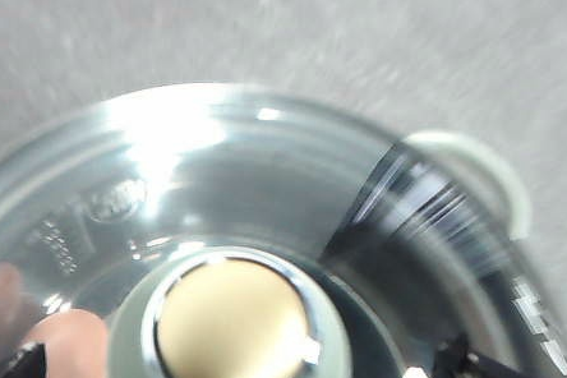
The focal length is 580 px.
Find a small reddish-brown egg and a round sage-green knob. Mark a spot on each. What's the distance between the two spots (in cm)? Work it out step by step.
Small reddish-brown egg: pixel (74, 372), depth ≈ 26.3 cm
Round sage-green knob: pixel (229, 369), depth ≈ 15.3 cm
Difference in the image plane ≈ 7.7 cm
Depth difference = 26.3 − 15.3 = 11.0 cm
Total distance = √(difference in the image plane² + depth difference²) = √(7.7² + 11.0²) = 13.4 cm
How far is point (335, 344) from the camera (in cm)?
17.4
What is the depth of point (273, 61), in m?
0.44
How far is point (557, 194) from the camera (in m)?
0.41
